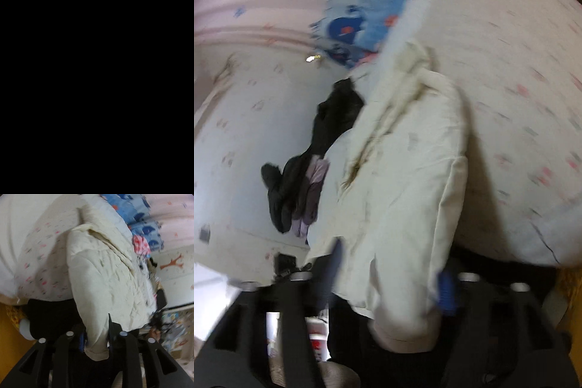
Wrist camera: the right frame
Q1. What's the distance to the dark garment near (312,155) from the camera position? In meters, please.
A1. The dark garment near (312,155) sits 0.827 m from the camera.

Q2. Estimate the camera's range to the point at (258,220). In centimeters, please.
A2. The z-distance from the camera to the point at (258,220) is 90.3 cm.

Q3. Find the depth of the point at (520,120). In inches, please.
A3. The z-distance from the camera to the point at (520,120) is 5.0 in.

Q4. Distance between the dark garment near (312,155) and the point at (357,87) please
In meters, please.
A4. The point at (357,87) lies at a distance from the dark garment near (312,155) of about 0.510 m.

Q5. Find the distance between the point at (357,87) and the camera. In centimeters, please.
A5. From the viewpoint of this photo, the point at (357,87) is 96.6 cm away.

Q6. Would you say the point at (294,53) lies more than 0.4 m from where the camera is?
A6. Yes.

